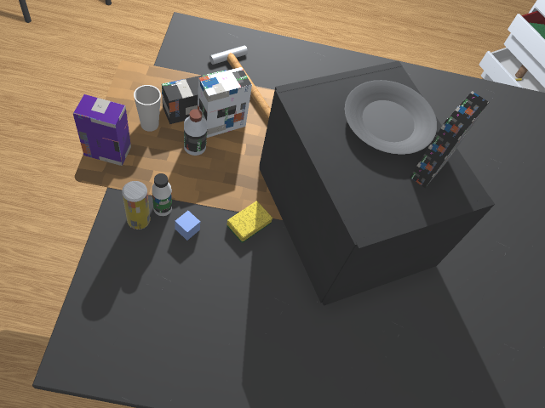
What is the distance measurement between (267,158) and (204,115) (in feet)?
0.666

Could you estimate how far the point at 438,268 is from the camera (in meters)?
1.343

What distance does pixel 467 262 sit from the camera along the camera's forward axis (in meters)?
1.363

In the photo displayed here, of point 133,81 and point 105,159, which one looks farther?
point 133,81

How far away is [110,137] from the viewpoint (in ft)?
4.177

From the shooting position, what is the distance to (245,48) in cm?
159.9

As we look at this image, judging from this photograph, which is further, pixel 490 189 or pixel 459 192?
pixel 490 189

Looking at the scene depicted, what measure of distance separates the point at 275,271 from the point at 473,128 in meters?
0.757

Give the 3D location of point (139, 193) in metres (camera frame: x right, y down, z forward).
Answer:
(-0.286, -0.023, 1.181)

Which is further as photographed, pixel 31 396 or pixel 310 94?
pixel 31 396

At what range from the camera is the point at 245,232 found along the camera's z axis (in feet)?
4.224

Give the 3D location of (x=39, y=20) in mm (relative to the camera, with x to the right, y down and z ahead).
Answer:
(-1082, -853, 2558)

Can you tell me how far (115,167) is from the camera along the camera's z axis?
1362mm

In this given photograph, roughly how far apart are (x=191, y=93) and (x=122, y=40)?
53.44 inches

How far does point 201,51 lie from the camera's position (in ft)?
5.267

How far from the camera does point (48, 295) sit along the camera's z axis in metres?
1.905

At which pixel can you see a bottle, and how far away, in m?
(195,133), 1.335 m

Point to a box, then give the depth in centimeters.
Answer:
(224, 100), 134.9 centimeters

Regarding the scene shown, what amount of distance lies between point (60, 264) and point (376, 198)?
133.9 centimetres
